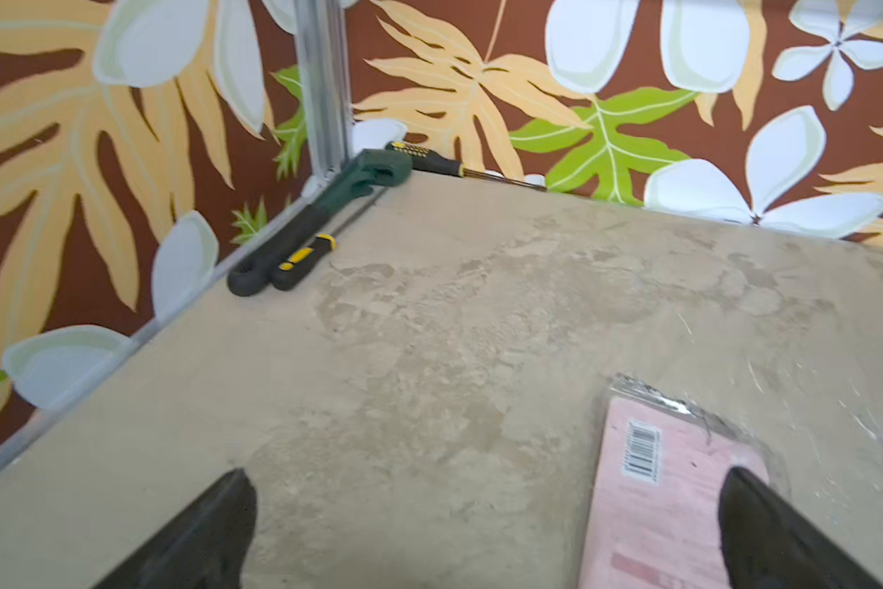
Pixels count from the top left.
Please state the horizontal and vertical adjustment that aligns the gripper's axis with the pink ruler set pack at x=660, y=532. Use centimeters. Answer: right 7.7 / down 12.2
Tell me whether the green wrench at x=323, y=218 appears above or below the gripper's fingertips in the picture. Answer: above
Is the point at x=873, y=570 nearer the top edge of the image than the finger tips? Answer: no
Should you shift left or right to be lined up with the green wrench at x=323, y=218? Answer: left
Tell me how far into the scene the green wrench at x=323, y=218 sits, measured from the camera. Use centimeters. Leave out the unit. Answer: 39.8
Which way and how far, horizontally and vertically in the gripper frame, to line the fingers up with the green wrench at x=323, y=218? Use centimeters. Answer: left 14.0 / down 8.2
